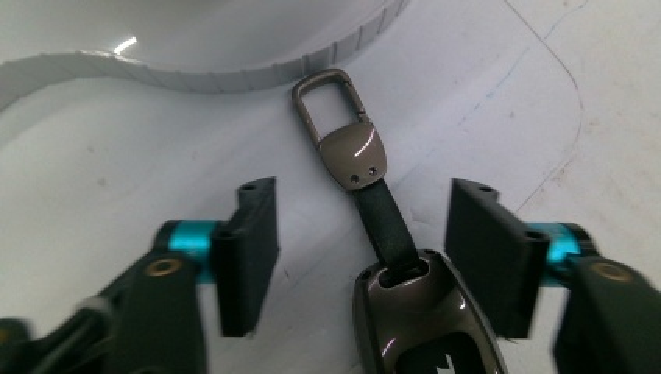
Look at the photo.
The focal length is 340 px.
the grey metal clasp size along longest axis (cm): 4.2
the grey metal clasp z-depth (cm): 11.1
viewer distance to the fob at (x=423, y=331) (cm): 9.8
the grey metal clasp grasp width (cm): 1.9
